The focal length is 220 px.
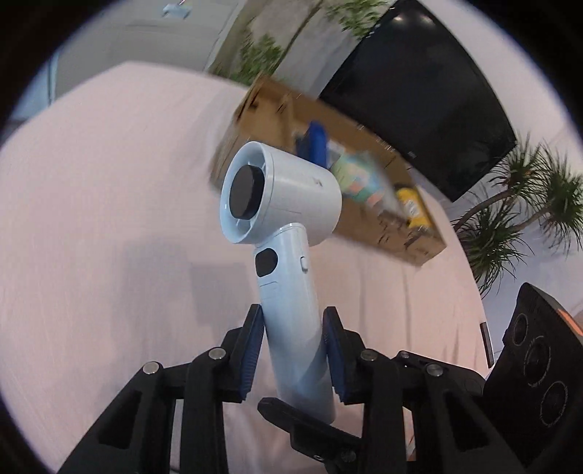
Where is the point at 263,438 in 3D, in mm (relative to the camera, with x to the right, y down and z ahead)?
(-23, 162, 138)

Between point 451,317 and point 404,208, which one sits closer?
point 404,208

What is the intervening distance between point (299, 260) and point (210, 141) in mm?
282

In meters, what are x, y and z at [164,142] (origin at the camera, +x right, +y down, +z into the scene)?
(-0.176, -0.148, 0.252)

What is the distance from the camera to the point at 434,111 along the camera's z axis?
2.428 ft

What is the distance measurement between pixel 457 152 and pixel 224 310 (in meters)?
1.31

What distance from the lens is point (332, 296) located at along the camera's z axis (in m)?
0.27

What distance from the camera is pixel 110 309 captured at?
13.4cm

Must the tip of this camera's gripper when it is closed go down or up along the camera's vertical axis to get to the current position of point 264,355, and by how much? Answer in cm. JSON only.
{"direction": "down", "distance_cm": 6.2}

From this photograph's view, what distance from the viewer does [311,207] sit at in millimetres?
123

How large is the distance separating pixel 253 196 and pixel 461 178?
141.0 centimetres

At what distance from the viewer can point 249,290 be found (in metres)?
0.21

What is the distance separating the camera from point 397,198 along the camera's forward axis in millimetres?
345

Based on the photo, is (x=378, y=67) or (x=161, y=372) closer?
(x=161, y=372)

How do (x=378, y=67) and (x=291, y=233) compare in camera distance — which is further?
(x=378, y=67)

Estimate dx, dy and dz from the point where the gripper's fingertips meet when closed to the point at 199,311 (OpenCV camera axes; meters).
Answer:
(-0.079, 0.020, 0.047)

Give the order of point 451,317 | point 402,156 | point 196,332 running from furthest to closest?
point 402,156, point 451,317, point 196,332

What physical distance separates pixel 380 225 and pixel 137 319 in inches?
12.62

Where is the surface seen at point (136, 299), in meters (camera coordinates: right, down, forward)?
(-0.129, 0.043, 0.151)

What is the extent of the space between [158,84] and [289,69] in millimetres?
818

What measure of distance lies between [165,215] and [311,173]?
163mm

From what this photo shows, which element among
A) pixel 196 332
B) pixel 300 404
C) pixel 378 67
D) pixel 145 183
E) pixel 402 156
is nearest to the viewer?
pixel 300 404

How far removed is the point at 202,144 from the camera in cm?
28.8

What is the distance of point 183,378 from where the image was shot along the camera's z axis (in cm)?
6.5

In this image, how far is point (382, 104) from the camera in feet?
2.54

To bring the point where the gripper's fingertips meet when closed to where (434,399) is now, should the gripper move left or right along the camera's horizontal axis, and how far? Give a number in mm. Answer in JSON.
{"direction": "right", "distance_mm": 45}

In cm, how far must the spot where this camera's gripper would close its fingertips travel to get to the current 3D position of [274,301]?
2.3
